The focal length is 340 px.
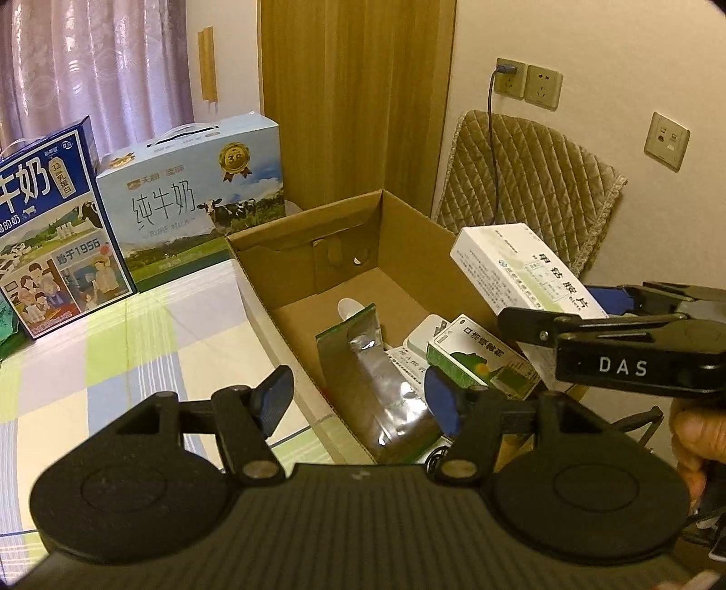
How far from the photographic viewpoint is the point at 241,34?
0.495m

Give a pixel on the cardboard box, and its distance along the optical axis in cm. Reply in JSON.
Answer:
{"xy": [409, 236], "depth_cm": 41.9}

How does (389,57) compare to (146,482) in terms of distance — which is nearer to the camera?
(146,482)

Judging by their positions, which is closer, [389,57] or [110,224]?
[110,224]

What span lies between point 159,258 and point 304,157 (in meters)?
0.356

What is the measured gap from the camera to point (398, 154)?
798 mm

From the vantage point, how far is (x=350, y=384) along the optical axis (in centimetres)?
29.6

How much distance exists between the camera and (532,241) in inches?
8.69

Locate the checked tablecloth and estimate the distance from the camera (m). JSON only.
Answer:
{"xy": [136, 345], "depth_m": 0.379}

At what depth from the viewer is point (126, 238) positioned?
1.286ft

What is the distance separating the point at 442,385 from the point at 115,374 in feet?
1.356

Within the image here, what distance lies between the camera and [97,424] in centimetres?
28.5

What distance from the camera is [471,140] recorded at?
2.331 feet

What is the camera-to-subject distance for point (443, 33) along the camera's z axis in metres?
0.636

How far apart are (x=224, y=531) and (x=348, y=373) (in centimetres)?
26.5

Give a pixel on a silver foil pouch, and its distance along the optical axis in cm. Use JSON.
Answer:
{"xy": [377, 386], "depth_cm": 29.1}

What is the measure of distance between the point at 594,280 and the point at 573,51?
50.8 centimetres

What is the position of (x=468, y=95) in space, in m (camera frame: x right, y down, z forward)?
(0.270, -0.494, 0.723)

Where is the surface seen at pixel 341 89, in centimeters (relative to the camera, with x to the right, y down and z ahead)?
(-4.0, -40.7, 59.8)

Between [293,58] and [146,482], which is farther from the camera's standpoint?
[293,58]
